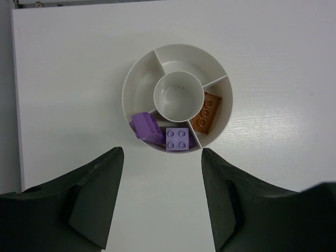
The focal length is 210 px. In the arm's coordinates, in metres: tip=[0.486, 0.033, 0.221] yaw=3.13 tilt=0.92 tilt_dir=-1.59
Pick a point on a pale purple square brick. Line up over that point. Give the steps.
Pale purple square brick: pixel (177, 139)
Where the gripper would land: (164, 143)
Offset right in the image ≈ 0.018 m
Offset up in the image ≈ 0.007 m
Image right, in the arm's axes = (cos(yaw), sin(yaw)) = (cos(3.13), sin(3.13)) = (-1.000, 0.012)
Image up, in the arm's axes = (-sin(yaw), cos(yaw)) = (-0.012, -1.000)
Move = offset right * image right + offset up * image up = 0.018 * (-1.000, 0.012) + 0.007 * (-0.012, -1.000) = (-0.018, -0.007) m
Goal = tip + move = (0.486, 0.033) + (-0.018, -0.007) = (0.468, 0.026) m
Length of the move = sqrt((-0.018)^2 + (-0.007)^2) = 0.019 m
Lined up before the move (within 0.02 m)? 0.019 < 0.02, so yes
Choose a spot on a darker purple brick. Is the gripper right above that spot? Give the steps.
Darker purple brick: pixel (146, 126)
Where the gripper would land: (164, 143)
Offset right in the image ≈ -0.021 m
Offset up in the image ≈ 0.024 m
Image right, in the arm's axes = (cos(yaw), sin(yaw)) = (cos(3.13), sin(3.13)) = (-1.000, 0.012)
Image up, in the arm's axes = (-sin(yaw), cos(yaw)) = (-0.012, -1.000)
Move = offset right * image right + offset up * image up = -0.021 * (-1.000, 0.012) + 0.024 * (-0.012, -1.000) = (0.021, -0.024) m
Goal = tip + move = (0.486, 0.033) + (0.021, -0.024) = (0.507, 0.009) m
Length of the move = sqrt(0.021^2 + (-0.024)^2) = 0.032 m
Lined up (within 0.02 m)? 0.032 >= 0.02, so no
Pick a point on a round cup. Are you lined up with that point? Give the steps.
Round cup: pixel (178, 97)
Where the gripper would land: (164, 143)
Offset right in the image ≈ 0.023 m
Offset up in the image ≈ 0.074 m
Image right, in the arm's axes = (cos(yaw), sin(yaw)) = (cos(3.13), sin(3.13)) = (-1.000, 0.012)
Image up, in the arm's axes = (-sin(yaw), cos(yaw)) = (-0.012, -1.000)
Move = offset right * image right + offset up * image up = 0.023 * (-1.000, 0.012) + 0.074 * (-0.012, -1.000) = (-0.024, -0.074) m
Goal = tip + move = (0.486, 0.033) + (-0.024, -0.074) = (0.462, -0.041) m
Length of the move = sqrt((-0.024)^2 + (-0.074)^2) = 0.078 m
Lined up (within 0.02 m)? 0.078 >= 0.02, so no
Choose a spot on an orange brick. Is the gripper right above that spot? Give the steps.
Orange brick: pixel (206, 111)
Where the gripper would land: (164, 143)
Offset right in the image ≈ 0.065 m
Offset up in the image ≈ 0.050 m
Image right, in the arm's axes = (cos(yaw), sin(yaw)) = (cos(3.13), sin(3.13)) = (-1.000, 0.012)
Image up, in the arm's axes = (-sin(yaw), cos(yaw)) = (-0.012, -1.000)
Move = offset right * image right + offset up * image up = 0.065 * (-1.000, 0.012) + 0.050 * (-0.012, -1.000) = (-0.066, -0.049) m
Goal = tip + move = (0.486, 0.033) + (-0.066, -0.049) = (0.420, -0.016) m
Length of the move = sqrt((-0.066)^2 + (-0.049)^2) = 0.082 m
Lined up (within 0.02 m)? 0.082 >= 0.02, so no
